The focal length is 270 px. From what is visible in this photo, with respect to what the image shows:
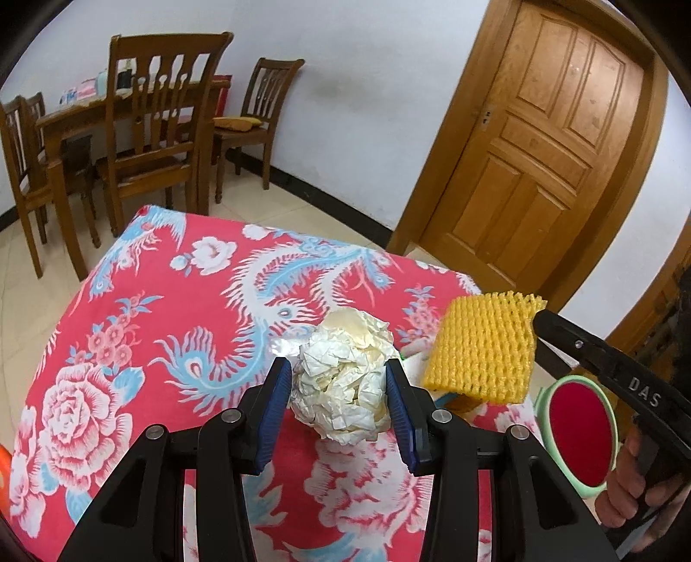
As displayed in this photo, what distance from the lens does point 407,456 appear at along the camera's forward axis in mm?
70

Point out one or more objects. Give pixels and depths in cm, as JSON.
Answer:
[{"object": "red flowered tablecloth", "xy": [143, 346], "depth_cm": 19.2}, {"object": "wooden door", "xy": [540, 143], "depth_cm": 90.2}]

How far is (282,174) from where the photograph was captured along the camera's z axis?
1676 millimetres

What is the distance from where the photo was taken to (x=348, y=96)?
3.824 feet

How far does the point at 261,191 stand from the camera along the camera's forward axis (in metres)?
1.640

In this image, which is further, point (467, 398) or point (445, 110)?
point (445, 110)

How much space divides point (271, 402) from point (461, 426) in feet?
0.213

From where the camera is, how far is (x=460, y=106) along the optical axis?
88.7 cm

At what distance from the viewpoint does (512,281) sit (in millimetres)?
1318

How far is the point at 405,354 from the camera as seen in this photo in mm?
276

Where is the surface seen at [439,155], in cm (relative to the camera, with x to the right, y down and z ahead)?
(46.9, -66.0, 106.9)

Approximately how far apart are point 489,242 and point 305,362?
1545 millimetres

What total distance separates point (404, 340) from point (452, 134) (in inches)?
45.21

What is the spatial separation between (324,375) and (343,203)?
60.44 inches

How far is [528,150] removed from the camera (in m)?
0.969

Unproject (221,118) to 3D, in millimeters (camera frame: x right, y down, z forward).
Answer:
(-721, -1082, 1250)

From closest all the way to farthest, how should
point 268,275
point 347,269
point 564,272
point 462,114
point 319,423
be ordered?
point 319,423
point 268,275
point 347,269
point 462,114
point 564,272

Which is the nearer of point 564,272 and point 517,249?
point 564,272
